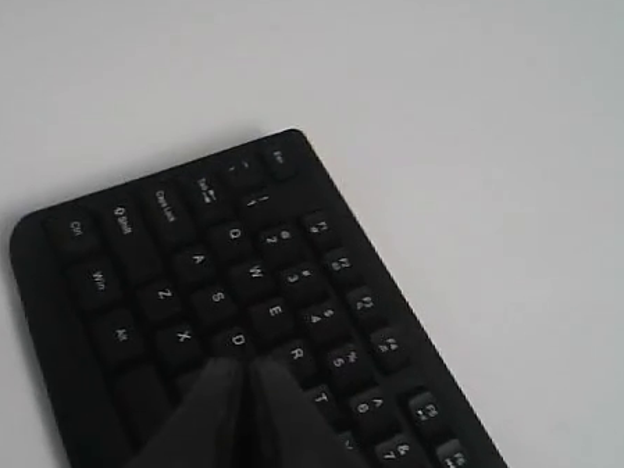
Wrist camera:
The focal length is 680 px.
Estimate the left/right move needed to align the gripper with the keyboard seen at 141,265. Answer in centimetres.
Left 3.8 centimetres

How far forward until the jaws are level with the keyboard seen at 141,265? Answer in centimetres.
15.4 centimetres

